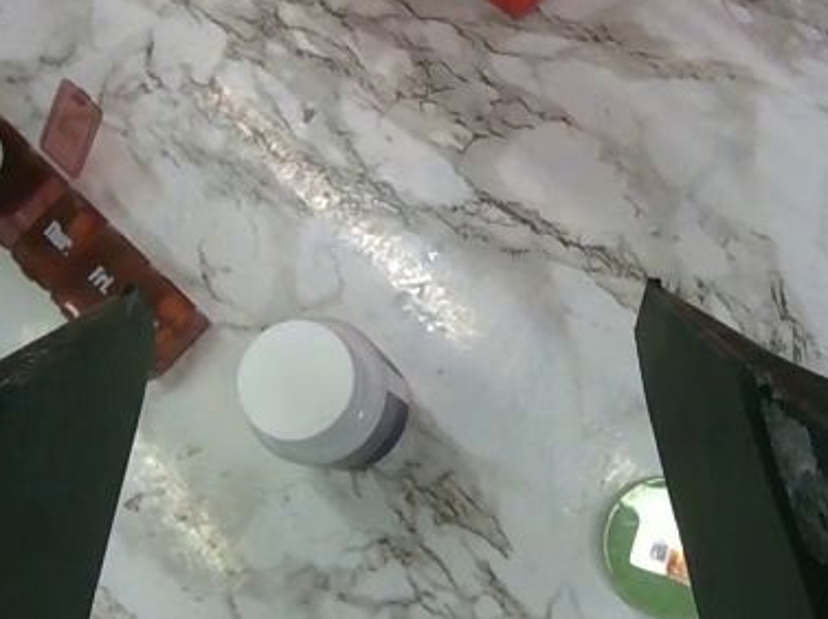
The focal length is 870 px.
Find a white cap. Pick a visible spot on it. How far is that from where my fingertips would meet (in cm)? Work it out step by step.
Where the fingertips would meet: at (390, 318), depth ≈ 14.9 cm
White cap: at (299, 365), depth ≈ 27.5 cm
Ahead = object depth - fingertip depth = 27.5 - 14.9 = 12.6 cm
Right of the fingertips ≈ -3.4 cm
Down from the fingertips ≈ 3.2 cm
Total distance = √(ahead² + right² + down²) = √(12.6² + (-3.4)² + 3.2²) = 13.4 cm
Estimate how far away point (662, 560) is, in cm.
31.8
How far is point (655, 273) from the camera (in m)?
0.359
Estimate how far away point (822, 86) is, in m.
0.377
